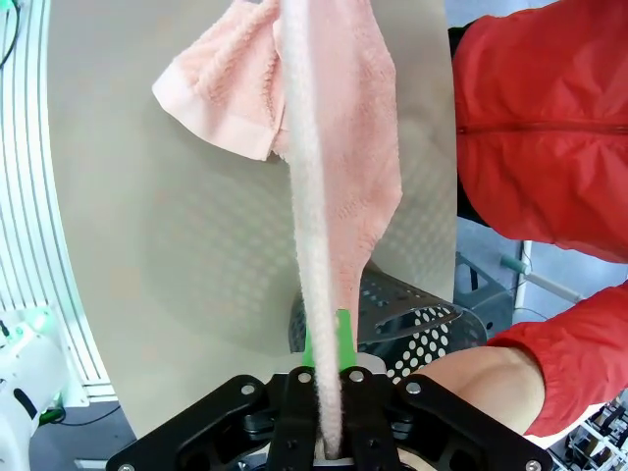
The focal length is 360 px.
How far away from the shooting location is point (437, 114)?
50.0 centimetres

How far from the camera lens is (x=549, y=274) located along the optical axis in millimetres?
1924

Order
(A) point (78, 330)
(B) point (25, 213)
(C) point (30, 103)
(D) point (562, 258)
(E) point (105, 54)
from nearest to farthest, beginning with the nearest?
1. (E) point (105, 54)
2. (C) point (30, 103)
3. (B) point (25, 213)
4. (A) point (78, 330)
5. (D) point (562, 258)

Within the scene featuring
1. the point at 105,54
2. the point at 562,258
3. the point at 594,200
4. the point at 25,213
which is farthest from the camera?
the point at 562,258

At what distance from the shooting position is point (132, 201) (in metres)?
0.42

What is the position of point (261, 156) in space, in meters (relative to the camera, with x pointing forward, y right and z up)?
(0.408, -0.063, 0.101)

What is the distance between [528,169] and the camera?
1.307 ft

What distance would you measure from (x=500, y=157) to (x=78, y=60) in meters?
0.60

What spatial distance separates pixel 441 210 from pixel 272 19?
0.38 metres

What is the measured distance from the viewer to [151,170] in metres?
0.42

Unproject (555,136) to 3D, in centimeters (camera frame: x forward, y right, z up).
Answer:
(34.3, 28.9, 12.6)

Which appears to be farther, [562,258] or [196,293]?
[562,258]

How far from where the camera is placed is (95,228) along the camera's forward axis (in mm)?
416

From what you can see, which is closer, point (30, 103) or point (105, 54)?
point (105, 54)

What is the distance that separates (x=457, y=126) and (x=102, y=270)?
0.58 m

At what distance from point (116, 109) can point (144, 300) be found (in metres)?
0.26

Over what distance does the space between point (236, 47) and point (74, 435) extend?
84.39 inches

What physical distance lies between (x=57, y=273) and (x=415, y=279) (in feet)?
2.12

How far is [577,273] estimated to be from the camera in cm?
202.1

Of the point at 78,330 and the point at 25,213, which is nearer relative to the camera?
the point at 25,213

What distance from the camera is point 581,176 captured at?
1.050ft

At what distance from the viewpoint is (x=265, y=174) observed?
1.507ft

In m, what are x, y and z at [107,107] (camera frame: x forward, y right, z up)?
(0.382, -0.268, 0.174)
